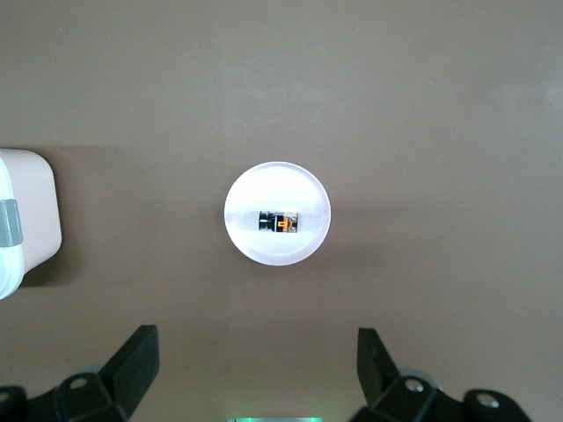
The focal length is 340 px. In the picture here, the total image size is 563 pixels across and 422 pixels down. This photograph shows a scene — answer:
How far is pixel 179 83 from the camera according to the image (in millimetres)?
524

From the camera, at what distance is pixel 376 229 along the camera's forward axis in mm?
571

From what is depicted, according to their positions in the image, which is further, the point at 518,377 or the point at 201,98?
the point at 518,377

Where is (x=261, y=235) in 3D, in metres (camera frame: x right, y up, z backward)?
(-0.037, -0.037, -0.568)

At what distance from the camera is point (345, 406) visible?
2.090 ft

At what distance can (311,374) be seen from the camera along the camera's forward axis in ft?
2.04

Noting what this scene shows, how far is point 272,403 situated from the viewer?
2.083 feet

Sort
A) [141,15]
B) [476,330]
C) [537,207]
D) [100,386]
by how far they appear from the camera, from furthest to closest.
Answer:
[476,330], [537,207], [141,15], [100,386]

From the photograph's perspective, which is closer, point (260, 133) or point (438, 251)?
point (260, 133)

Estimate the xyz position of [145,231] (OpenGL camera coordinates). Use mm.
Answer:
(-232, -32, -571)

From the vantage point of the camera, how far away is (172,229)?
1.869 feet

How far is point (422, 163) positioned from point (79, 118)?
553 mm

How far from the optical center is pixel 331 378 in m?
0.62

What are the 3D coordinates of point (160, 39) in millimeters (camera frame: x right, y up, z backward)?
(-187, 263, -512)

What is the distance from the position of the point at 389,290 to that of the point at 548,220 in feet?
0.96

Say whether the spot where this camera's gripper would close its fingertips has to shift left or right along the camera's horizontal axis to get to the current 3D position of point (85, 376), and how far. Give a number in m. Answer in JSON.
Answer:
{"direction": "left", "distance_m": 0.060}

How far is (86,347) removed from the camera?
2.009ft

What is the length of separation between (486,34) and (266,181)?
0.40m

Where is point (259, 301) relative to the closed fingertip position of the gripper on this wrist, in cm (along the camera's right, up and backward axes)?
(-3.2, -9.6, -43.1)

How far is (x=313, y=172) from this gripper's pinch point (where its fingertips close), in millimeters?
413

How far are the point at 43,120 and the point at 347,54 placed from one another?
1.604ft

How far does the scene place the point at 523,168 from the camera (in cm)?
55.3

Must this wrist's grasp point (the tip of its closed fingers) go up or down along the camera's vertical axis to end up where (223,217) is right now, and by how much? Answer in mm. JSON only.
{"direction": "up", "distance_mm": 52}

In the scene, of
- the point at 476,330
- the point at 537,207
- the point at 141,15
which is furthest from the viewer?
the point at 476,330

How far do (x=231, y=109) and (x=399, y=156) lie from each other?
0.28 meters

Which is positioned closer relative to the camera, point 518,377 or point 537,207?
point 537,207

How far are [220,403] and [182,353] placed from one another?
123 millimetres
